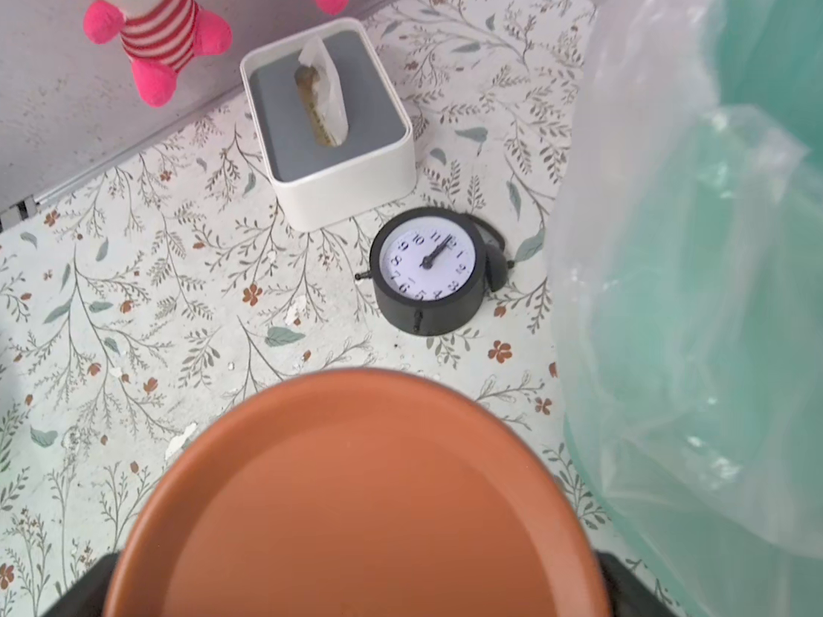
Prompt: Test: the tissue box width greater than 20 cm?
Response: No

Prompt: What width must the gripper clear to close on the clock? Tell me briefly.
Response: Best guess: 9.8 cm.

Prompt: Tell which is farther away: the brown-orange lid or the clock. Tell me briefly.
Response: The clock, by depth.

